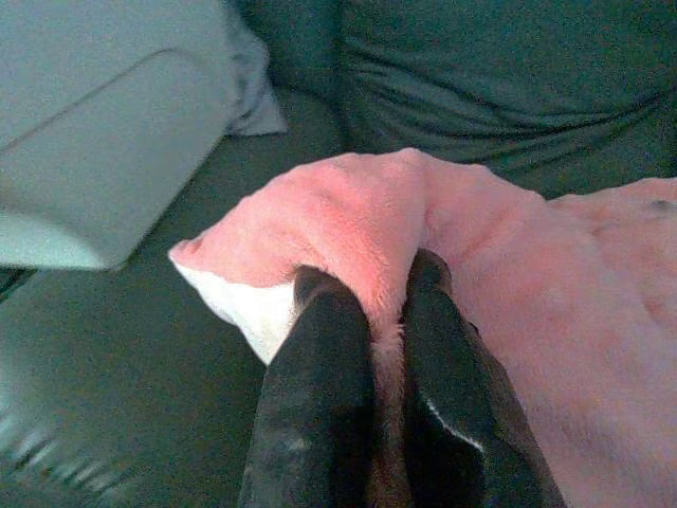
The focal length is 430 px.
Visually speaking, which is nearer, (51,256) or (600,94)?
(51,256)

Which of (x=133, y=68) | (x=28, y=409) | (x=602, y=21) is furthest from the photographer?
(x=602, y=21)

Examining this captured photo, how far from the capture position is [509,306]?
10.3 centimetres

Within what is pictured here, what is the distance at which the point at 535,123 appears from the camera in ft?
1.935

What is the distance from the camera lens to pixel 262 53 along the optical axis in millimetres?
603

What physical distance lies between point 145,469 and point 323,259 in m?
0.257

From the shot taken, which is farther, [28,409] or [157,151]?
[157,151]

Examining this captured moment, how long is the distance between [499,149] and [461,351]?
0.600 m

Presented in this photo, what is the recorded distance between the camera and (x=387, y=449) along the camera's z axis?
0.065m

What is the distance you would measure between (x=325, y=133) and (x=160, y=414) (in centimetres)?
46.1

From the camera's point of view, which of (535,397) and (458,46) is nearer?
(535,397)

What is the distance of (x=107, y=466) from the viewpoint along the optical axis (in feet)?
0.861

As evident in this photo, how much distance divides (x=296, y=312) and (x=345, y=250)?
0.015m

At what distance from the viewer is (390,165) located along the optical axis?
11.4 centimetres

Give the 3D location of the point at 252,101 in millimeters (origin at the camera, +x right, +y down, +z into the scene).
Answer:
(-118, -198, 556)

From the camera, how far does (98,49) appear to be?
0.973 feet

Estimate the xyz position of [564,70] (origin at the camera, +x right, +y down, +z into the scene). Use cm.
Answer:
(29.1, -24.2, 56.2)

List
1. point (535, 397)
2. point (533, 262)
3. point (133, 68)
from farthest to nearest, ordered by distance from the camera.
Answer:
1. point (133, 68)
2. point (533, 262)
3. point (535, 397)

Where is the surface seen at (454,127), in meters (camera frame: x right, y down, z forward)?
(0.155, -0.176, 0.597)

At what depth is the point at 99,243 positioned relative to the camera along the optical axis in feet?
1.060

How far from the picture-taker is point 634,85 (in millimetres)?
583

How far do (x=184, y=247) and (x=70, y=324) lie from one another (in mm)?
186

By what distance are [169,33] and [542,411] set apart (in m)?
0.427
